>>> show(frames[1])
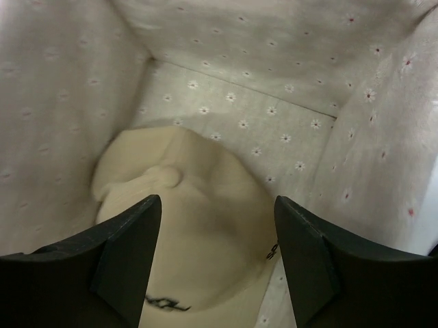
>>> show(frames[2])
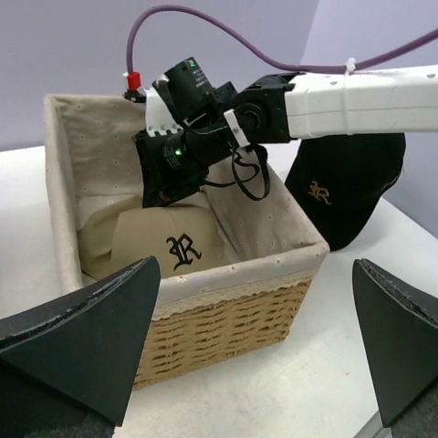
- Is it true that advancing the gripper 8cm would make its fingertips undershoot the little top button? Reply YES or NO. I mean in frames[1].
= NO
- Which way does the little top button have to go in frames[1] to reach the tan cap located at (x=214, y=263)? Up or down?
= down
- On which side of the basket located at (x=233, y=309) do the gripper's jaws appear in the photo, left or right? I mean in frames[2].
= right
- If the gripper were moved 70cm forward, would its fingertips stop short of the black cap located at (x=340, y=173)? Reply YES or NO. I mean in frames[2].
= NO
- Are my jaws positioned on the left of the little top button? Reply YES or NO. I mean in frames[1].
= NO
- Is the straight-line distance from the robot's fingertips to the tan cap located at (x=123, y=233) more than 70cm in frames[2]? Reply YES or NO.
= NO
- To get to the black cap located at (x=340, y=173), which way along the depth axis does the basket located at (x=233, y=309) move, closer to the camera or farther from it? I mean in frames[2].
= farther
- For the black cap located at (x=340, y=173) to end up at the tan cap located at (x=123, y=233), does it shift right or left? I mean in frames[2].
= left
